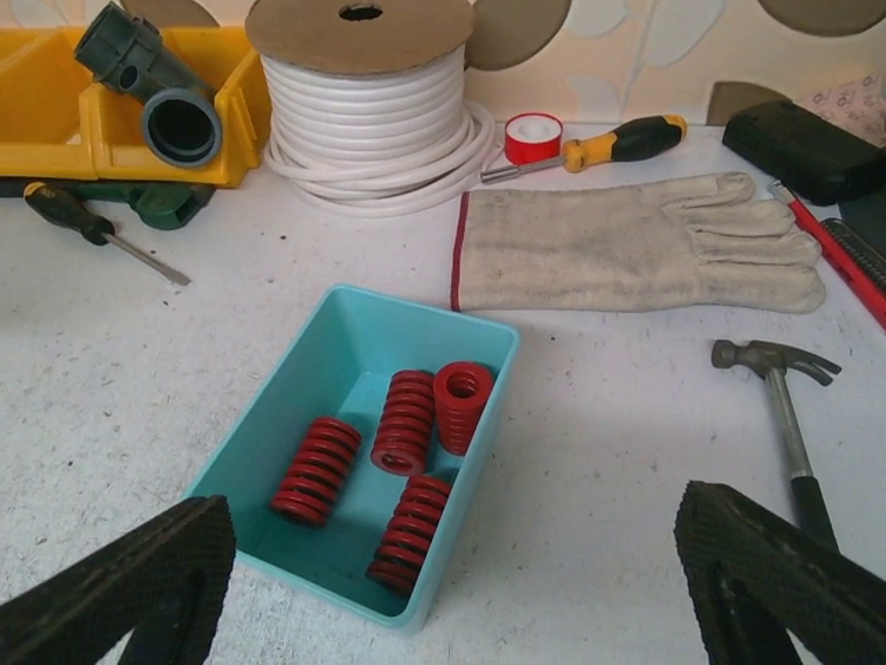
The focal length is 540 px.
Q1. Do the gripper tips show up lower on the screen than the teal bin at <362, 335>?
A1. Yes.

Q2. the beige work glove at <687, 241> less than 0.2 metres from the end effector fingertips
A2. no

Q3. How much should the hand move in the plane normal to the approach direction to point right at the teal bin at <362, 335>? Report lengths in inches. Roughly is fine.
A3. The gripper should go 2 inches to the left and 3 inches down.

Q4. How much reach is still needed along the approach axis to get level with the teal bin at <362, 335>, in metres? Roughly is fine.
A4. It's 0.21 metres.

